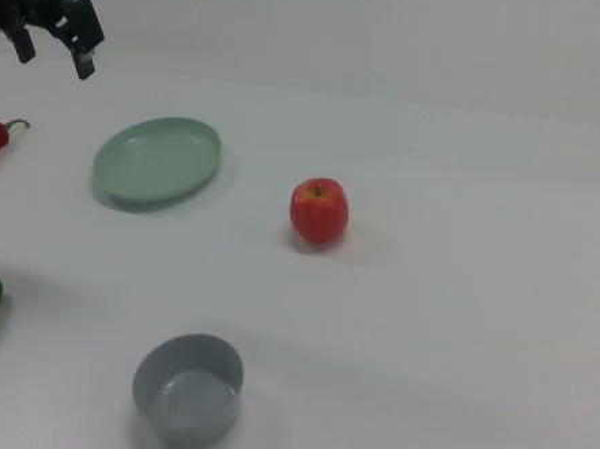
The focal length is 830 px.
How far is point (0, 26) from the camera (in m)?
0.955
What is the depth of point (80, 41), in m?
0.883
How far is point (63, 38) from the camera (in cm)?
89.7
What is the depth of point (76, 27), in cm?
87.2
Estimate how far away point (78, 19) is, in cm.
86.6
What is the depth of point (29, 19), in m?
0.911
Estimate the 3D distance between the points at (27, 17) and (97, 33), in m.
0.084
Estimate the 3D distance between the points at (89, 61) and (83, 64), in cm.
0.7
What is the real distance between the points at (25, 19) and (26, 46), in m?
0.061
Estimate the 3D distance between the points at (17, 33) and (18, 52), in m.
0.023
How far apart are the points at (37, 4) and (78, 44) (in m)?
0.060
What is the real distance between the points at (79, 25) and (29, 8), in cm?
6.2
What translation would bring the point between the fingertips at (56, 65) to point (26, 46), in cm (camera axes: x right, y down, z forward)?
-3.8, -2.3, 1.2
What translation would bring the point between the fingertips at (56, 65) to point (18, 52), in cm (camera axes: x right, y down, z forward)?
-4.5, -1.6, 0.5
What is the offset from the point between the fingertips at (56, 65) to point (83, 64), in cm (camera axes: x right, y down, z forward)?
3.9, 0.1, -4.2
